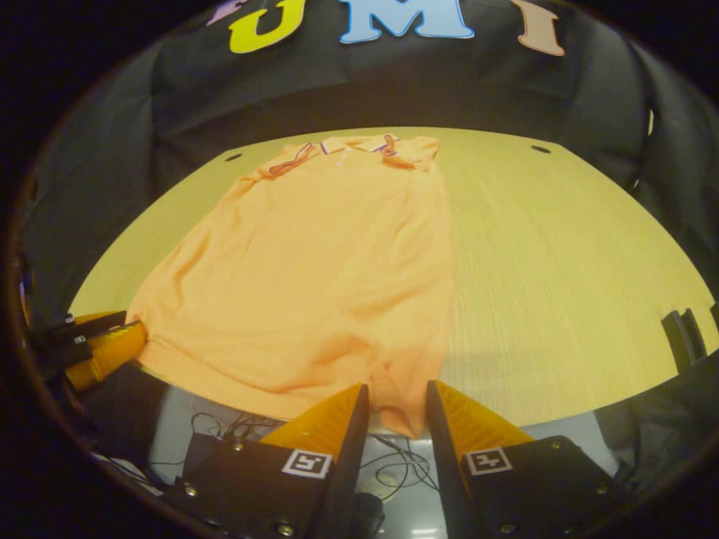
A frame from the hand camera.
At what distance from the camera does the spot at pixel (239, 137) appear? Say it as you would aloud. Answer: twenty-seven inches
Is the spot at pixel (237, 225) farther from the camera than the spot at pixel (525, 238), or is it the other way around? Answer: the spot at pixel (237, 225)
What's the depth of the spot at pixel (273, 334) in this frame? Say it as you would aloud. Answer: seven inches
How far away does the spot at pixel (332, 109) sit from the point where this was shot? Say it as you would aloud. Answer: twenty-four inches
How far back from the lens is the spot at pixel (218, 188)? Say it as you would aloud. Answer: seventeen inches
What's the depth of the spot at pixel (283, 280) in this frame? Say it as you would aloud. Answer: nine inches
distance from the spot at pixel (283, 280) to the spot at pixel (237, 225)? Say it as you would aloud. Answer: five inches
